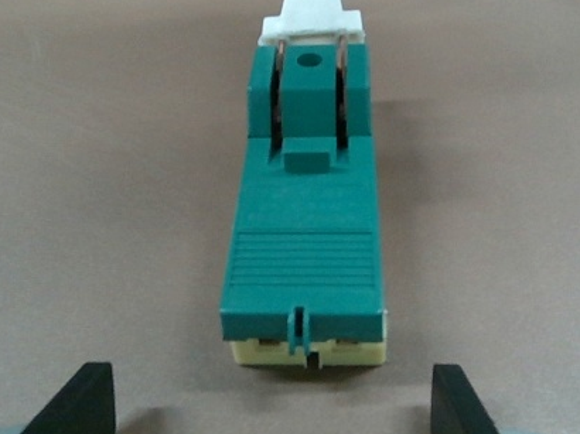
Prompt: what depth is the spot at pixel (72, 143) at
Response: ~24.2cm

Prompt: Is distance camera to the spot at pixel (27, 287) smaller than 45cm?
Response: yes

Prompt: How long would a straight line from the spot at pixel (183, 233) to the spot at pixel (27, 287) be?
Response: ~5.5cm

Prompt: Pick the farther one: the spot at pixel (290, 192) or the spot at pixel (439, 184).
Response: the spot at pixel (439, 184)

Prompt: For this image, determine the depth of the spot at pixel (449, 115).
Response: ~23.6cm

